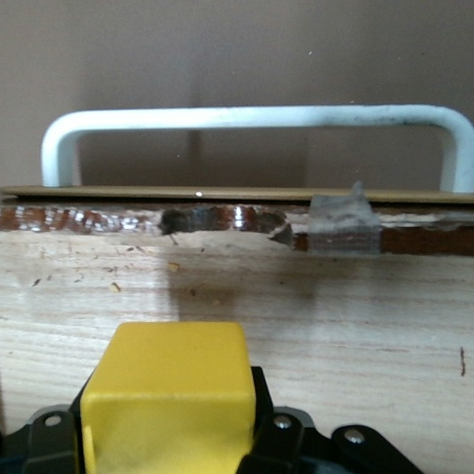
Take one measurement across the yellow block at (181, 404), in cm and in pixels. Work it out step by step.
Physical span ~ 5.0 cm
Edges: (81, 404), (254, 404)
Span in the image = 254 - 81 = 173 px
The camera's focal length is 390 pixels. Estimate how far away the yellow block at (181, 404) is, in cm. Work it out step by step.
Distance = focal length * physical span / span in the image = 390 * 5.0 / 173 = 11.3 cm
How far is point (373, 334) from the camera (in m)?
0.190
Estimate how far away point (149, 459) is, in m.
0.117
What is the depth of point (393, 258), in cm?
17.9
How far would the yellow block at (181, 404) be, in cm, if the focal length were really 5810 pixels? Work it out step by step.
Distance = focal length * physical span / span in the image = 5810 * 5.0 / 173 = 167.9 cm
